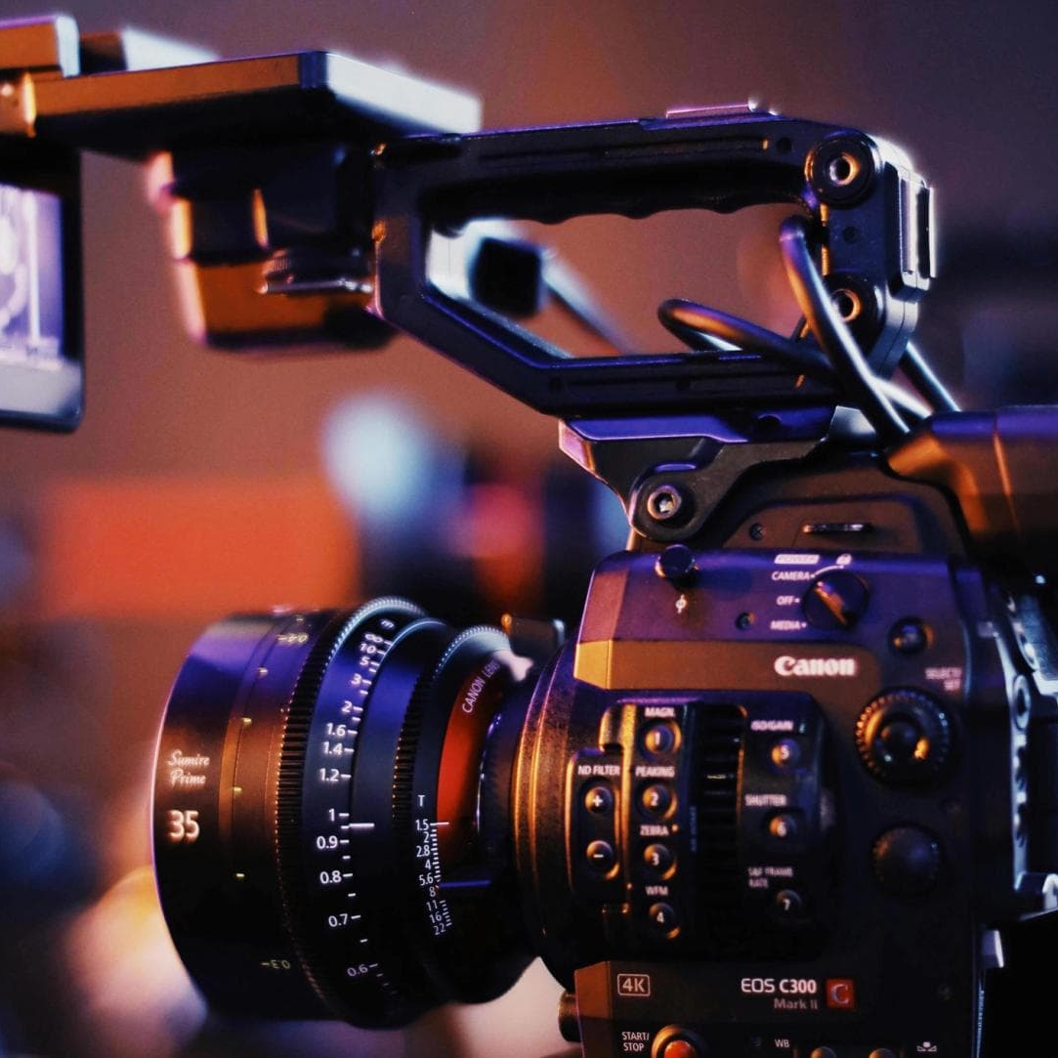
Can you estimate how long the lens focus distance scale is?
11.4cm.
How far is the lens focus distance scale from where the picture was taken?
70.2cm.
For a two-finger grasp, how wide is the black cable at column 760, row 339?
0.6cm.
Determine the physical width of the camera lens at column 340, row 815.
11.6cm.
